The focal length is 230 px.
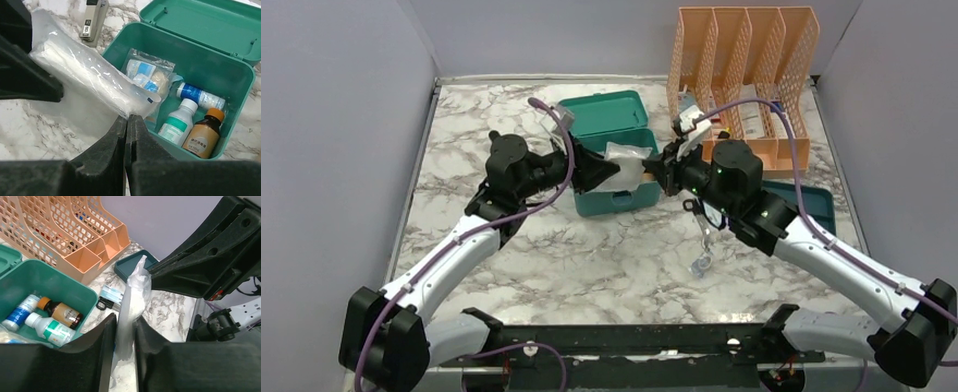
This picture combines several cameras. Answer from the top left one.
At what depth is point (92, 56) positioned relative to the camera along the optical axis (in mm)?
146

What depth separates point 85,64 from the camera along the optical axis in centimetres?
14.4

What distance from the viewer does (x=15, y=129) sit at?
1.522ft

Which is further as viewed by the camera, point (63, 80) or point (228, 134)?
point (228, 134)

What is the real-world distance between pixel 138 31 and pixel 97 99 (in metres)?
0.274

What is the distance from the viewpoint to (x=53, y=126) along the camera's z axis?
454 mm

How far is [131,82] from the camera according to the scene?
0.146 metres

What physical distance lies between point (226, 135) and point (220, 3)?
0.283 metres

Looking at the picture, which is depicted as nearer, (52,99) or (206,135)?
(52,99)

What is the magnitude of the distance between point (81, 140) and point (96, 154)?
1.185 ft

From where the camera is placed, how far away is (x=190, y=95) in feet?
1.349

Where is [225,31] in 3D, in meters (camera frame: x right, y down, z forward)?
(0.170, -0.118, 0.406)

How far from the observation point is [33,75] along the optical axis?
0.487 feet

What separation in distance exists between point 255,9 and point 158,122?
0.275 metres

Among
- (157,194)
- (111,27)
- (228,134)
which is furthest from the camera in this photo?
(111,27)

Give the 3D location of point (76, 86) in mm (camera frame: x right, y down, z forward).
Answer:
(-33, -7, 147)

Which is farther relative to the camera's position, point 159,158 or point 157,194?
point 159,158

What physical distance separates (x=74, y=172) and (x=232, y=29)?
44.3 centimetres

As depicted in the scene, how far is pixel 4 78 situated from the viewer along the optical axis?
0.155 m

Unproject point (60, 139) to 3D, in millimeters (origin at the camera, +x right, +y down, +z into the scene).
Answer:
(-130, 77, 441)

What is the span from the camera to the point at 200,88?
0.420m

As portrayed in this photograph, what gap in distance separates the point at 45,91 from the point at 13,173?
0.423 ft

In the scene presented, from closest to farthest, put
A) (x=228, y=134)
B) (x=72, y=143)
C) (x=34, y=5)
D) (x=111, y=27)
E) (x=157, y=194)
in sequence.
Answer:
(x=157, y=194) → (x=228, y=134) → (x=72, y=143) → (x=111, y=27) → (x=34, y=5)
